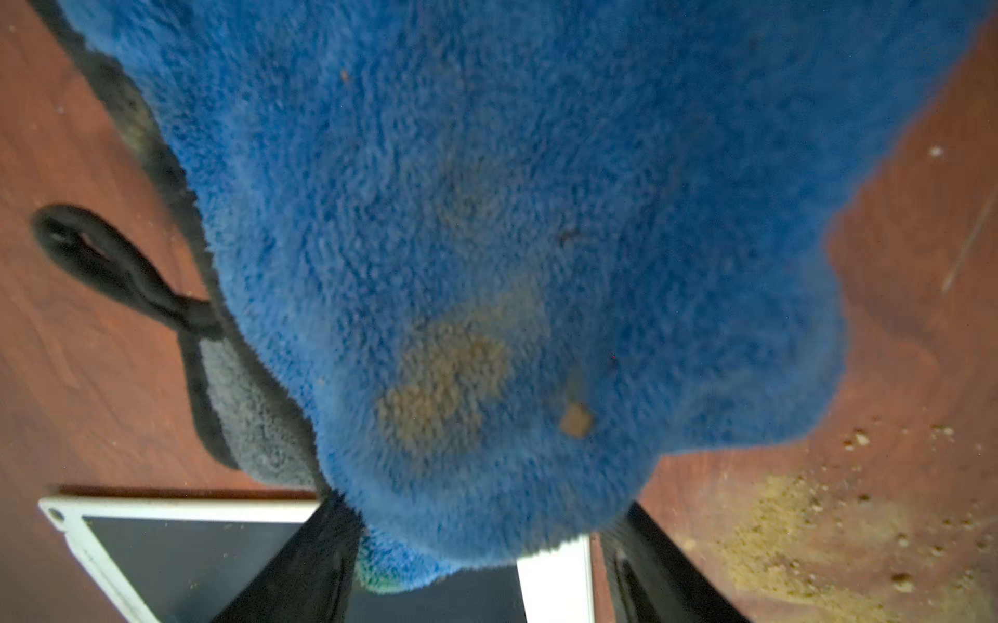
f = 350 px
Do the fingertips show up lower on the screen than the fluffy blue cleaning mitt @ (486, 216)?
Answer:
yes
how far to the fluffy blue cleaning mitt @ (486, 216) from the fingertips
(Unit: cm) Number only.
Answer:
7
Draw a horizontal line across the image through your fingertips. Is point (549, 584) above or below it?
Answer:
below
